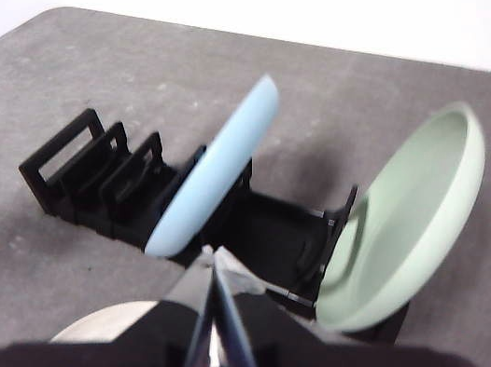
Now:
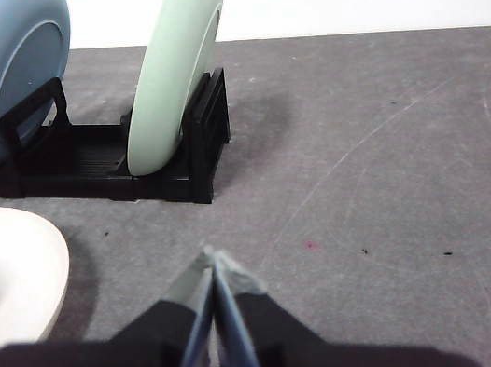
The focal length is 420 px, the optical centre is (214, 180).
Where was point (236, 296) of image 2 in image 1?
on the gripper
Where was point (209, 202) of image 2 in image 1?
hidden
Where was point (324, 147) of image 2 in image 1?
out of view
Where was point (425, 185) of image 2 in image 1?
out of view
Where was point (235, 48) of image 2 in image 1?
[434, 81]
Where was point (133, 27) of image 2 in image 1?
[317, 26]
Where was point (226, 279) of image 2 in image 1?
on the gripper
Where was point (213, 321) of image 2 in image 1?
on the gripper
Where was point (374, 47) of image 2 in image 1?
out of view
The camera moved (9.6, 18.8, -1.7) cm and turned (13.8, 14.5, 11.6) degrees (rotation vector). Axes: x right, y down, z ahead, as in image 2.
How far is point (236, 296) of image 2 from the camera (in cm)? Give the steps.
In image 1: it moves with the camera, so can't triangulate
Estimated depth ≈ 9.7 cm
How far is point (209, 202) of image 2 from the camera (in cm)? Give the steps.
In image 1: hidden, so can't triangulate
Estimated depth ≈ 35.5 cm
